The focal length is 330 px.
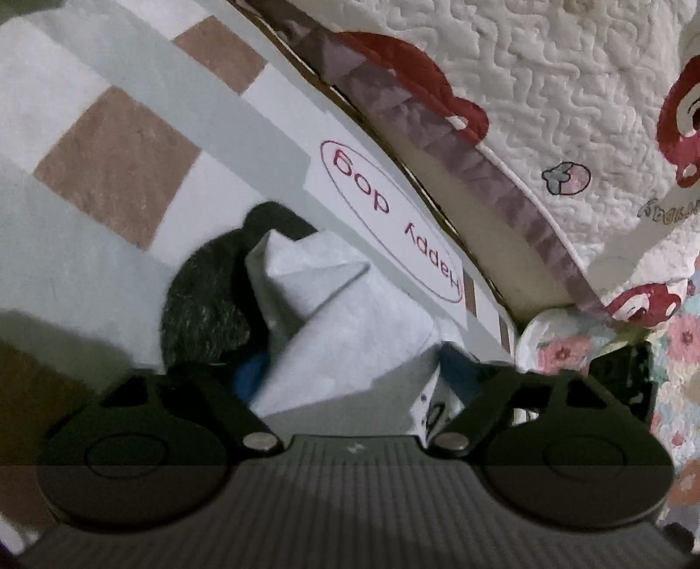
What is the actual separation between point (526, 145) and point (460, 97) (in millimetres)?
105

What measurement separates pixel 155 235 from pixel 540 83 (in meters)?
0.365

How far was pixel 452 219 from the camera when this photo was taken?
449mm

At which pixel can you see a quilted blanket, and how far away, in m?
[568, 101], 0.267 m

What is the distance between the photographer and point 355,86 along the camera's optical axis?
29.6cm

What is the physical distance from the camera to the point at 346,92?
0.993 ft

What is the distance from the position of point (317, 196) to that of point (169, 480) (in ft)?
0.688

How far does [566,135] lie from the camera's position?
304 mm

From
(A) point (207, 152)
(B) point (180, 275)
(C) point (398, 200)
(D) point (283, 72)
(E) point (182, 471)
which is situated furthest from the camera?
(C) point (398, 200)

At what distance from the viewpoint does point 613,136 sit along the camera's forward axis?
28.4 cm

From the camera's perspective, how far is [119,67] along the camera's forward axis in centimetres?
11.7

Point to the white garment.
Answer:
[344, 324]

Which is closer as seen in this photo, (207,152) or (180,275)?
(180,275)

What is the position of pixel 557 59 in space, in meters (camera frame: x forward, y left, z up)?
(0.231, -0.209, 0.219)

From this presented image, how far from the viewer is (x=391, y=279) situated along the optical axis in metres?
0.282

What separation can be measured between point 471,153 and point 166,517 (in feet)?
1.314

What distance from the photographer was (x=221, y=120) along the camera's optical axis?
0.174 metres

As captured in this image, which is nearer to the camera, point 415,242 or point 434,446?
point 434,446

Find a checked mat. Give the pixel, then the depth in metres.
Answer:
[113, 161], 0.114 metres

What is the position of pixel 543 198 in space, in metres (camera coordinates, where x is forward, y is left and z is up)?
(0.386, -0.261, 0.103)
